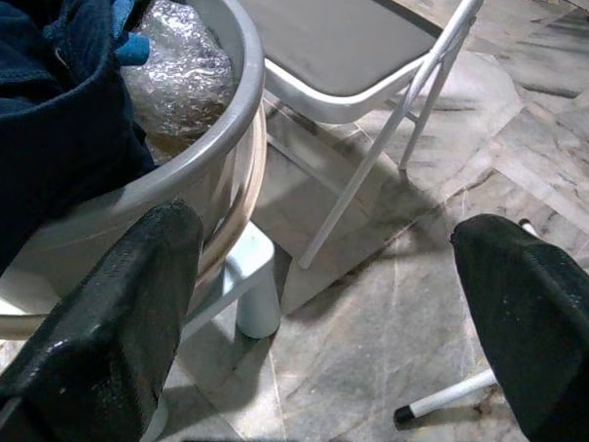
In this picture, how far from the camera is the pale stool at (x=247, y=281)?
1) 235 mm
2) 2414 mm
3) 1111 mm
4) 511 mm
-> 4)
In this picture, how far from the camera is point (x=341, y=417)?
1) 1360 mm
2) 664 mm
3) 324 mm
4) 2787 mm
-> 2)
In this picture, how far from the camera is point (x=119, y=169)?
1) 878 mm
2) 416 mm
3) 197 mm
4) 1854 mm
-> 3)
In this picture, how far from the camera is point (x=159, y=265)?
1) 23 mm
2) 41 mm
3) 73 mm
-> 3)
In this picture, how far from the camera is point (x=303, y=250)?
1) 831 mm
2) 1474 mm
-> 1)
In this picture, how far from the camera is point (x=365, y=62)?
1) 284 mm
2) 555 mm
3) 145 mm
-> 2)
